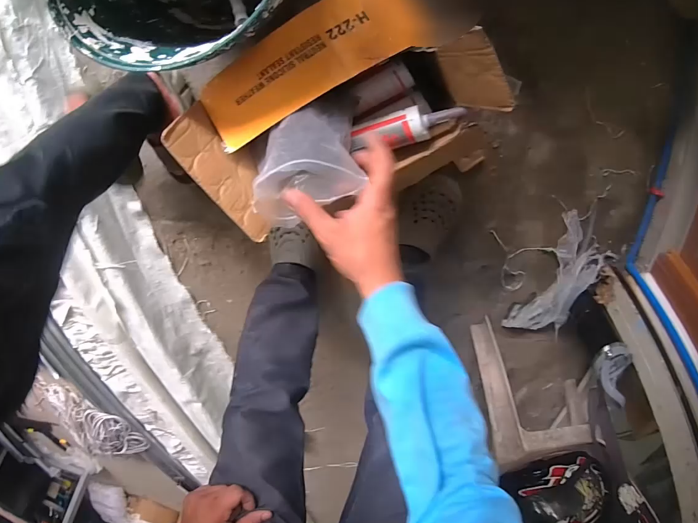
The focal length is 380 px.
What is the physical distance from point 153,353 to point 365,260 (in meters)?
0.936

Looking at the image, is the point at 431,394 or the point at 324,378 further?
the point at 324,378

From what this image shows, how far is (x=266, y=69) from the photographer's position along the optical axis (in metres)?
0.415

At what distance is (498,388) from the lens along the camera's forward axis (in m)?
0.830

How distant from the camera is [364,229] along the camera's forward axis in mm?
382

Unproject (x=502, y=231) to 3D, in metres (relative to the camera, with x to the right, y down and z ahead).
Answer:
(0.354, -0.073, 0.819)

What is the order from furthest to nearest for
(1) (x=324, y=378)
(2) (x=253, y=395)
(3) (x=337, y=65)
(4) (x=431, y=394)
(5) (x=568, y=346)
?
(1) (x=324, y=378) > (5) (x=568, y=346) > (2) (x=253, y=395) > (3) (x=337, y=65) > (4) (x=431, y=394)

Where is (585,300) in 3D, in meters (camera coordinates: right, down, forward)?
(0.573, 0.079, 0.782)

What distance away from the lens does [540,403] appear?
1.193 metres

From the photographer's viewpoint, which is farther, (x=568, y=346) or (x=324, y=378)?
(x=324, y=378)

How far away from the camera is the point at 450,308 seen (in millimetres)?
966

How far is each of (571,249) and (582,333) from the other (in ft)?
0.658

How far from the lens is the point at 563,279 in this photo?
85.4 centimetres

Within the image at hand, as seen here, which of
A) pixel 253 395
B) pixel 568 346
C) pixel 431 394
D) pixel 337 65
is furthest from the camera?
pixel 568 346

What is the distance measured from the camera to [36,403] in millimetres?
1481

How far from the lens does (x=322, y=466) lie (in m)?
1.580

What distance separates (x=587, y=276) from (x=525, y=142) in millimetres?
372

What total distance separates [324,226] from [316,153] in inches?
3.12

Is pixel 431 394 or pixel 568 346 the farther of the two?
pixel 568 346

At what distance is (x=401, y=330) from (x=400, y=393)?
6.0 cm

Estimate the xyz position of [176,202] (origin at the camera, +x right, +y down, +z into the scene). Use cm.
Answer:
(-39.7, -14.3, 81.2)

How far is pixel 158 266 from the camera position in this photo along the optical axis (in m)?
0.922

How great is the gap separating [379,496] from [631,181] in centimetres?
87.6
